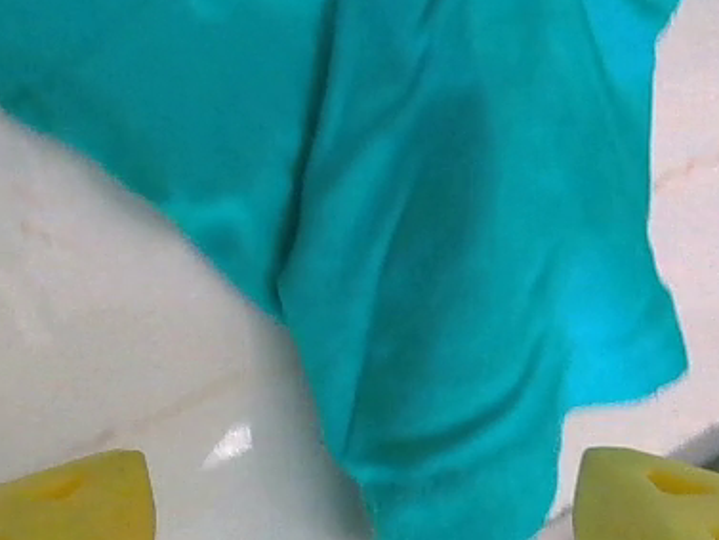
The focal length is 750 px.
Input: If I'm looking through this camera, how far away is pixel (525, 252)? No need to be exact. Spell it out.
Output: one hundred thirty-one millimetres
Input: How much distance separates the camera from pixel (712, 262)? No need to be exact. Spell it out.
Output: one hundred ninety-eight millimetres
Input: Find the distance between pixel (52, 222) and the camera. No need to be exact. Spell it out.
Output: one hundred sixteen millimetres
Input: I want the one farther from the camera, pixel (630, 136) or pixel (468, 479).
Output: pixel (630, 136)
